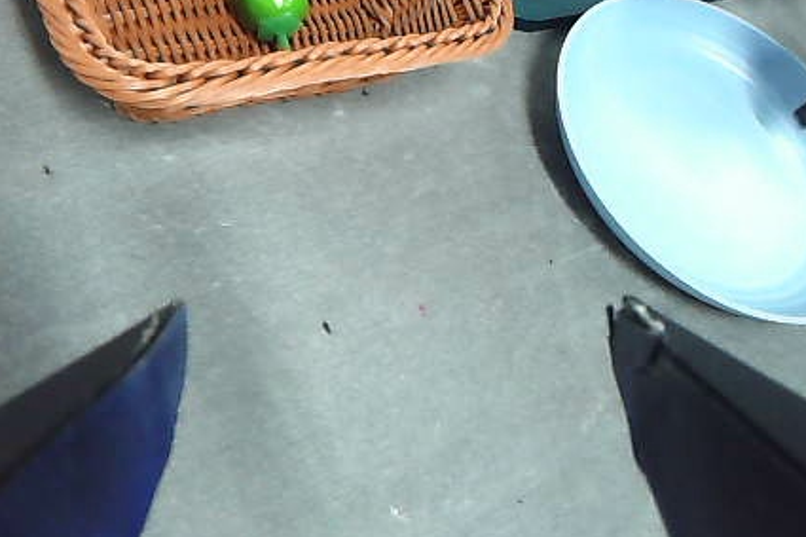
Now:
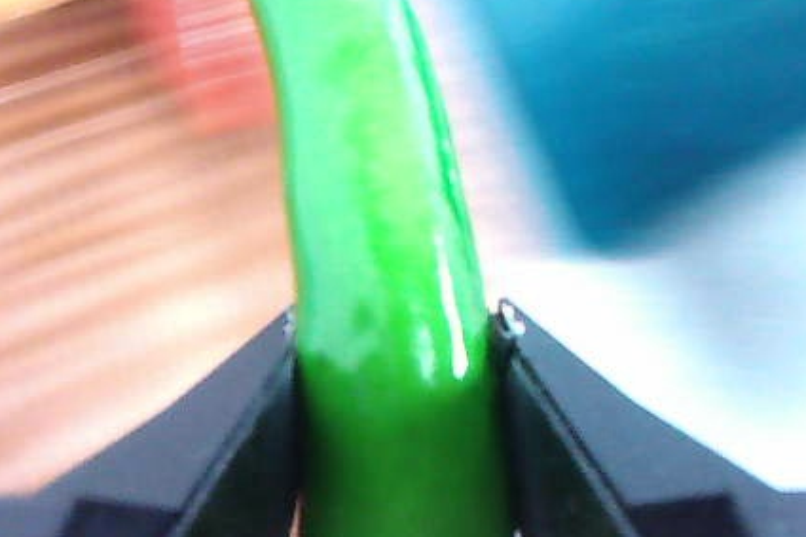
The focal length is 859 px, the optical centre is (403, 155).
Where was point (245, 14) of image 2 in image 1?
out of view
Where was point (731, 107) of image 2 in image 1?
out of view
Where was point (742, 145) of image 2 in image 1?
out of view
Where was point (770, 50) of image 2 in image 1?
out of view
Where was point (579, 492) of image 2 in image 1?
on the gripper
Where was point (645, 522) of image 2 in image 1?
on the gripper
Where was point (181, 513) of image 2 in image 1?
on the gripper
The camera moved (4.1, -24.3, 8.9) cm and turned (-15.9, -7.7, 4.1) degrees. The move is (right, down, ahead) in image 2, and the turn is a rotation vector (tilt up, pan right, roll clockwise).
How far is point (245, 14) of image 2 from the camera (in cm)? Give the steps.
Match in image 1: out of view, so can't triangulate
Depth ≈ 30.0 cm
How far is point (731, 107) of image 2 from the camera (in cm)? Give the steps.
Match in image 1: out of view, so can't triangulate
Depth ≈ 36.3 cm
